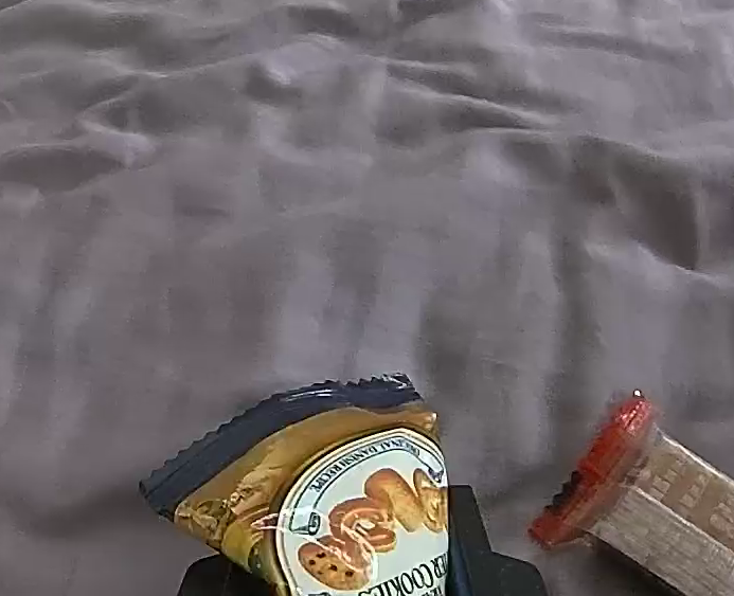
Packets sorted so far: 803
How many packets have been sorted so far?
803 packets
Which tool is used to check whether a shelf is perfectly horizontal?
A spirit level
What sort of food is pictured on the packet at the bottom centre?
Cookies
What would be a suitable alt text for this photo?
A packet of butter cookies at a dark gripper, with a red-ended clear snack wrapper nearby on rumpled cloth.
The spot at (425, 378) and the spot at (503, 169): which is further from the camera?
spot at (503, 169)
Of the spot at (108, 445) and the purple bedspread seen at (354, 102), is the latter farther from the camera?
Yes.
What's the depth of the spot at (648, 375) in this frame? Give it in mm. Just the number.
128
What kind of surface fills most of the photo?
It is a wrinkled, greyish-purple fabric, like a bedsheet.
